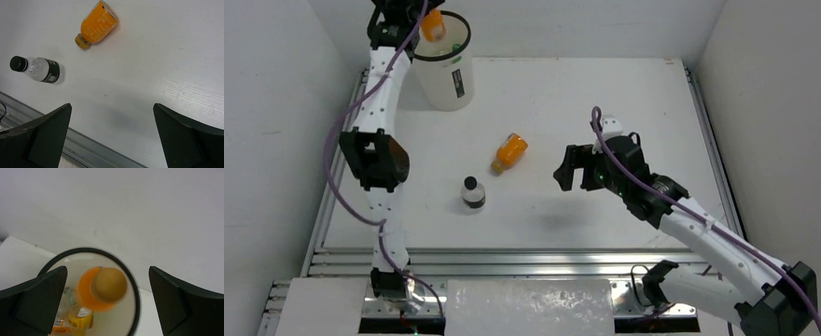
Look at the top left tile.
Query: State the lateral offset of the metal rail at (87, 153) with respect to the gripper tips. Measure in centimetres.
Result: My estimate is 6.5 cm left.
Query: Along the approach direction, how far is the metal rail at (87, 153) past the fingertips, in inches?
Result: Close to 0.8 in.
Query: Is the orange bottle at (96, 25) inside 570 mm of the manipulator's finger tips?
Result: yes
